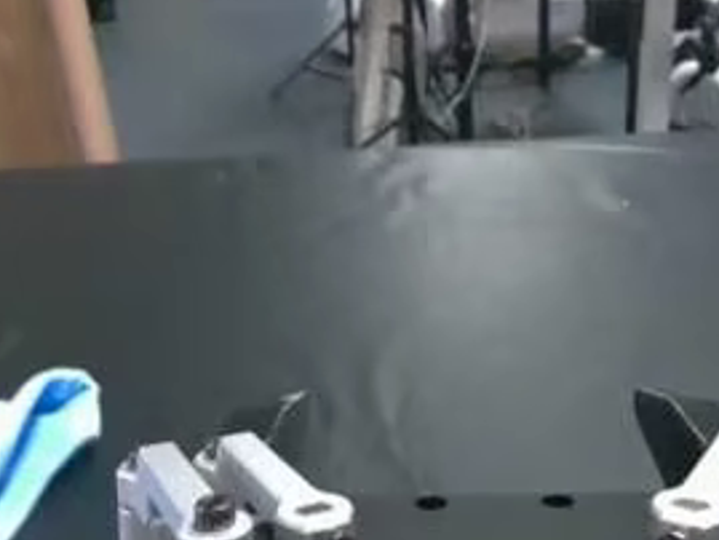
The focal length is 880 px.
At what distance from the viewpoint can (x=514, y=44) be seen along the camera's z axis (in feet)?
12.39

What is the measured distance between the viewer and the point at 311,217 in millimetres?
573

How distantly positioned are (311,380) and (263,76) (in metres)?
3.59

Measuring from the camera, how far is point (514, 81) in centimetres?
353.4

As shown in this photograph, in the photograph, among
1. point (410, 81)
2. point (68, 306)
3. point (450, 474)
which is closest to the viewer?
point (450, 474)

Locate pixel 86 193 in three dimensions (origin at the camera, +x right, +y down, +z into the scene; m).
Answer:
(-0.191, -0.055, 0.635)

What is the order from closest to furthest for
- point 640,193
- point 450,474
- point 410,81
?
point 450,474
point 640,193
point 410,81

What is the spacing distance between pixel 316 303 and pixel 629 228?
0.20 m

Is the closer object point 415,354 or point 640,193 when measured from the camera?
point 415,354

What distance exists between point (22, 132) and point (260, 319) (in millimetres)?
1800

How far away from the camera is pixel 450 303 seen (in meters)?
0.47

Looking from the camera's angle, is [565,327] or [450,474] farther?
[565,327]

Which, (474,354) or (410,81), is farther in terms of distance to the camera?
(410,81)

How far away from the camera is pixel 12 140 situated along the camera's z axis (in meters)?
2.08

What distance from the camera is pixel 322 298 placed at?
0.48 meters

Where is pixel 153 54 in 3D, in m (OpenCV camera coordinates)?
(-0.991, -1.050, 4.293)

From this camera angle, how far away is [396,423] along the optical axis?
15.31 inches

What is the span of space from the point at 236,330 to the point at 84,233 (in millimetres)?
169

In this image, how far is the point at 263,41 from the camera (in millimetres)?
4366

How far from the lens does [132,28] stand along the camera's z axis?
4.75 meters

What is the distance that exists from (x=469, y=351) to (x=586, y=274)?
0.324ft

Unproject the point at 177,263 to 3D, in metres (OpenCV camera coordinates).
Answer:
(-0.106, -0.005, 0.532)

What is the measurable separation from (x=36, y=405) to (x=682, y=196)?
0.40m
